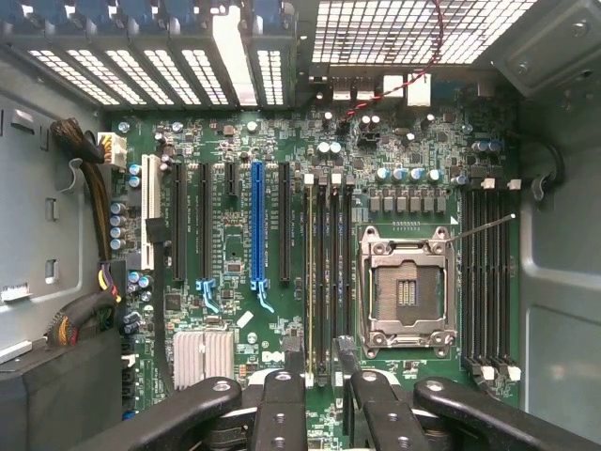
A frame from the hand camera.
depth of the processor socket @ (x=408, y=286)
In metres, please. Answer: 0.294 metres
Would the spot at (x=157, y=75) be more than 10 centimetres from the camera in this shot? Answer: Yes
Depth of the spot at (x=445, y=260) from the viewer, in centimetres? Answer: 29.3 centimetres
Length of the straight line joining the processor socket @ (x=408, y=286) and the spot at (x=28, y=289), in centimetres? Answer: 25.8 centimetres
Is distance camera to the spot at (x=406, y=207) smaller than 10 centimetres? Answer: No
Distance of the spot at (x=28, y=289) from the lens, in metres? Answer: 0.212 metres
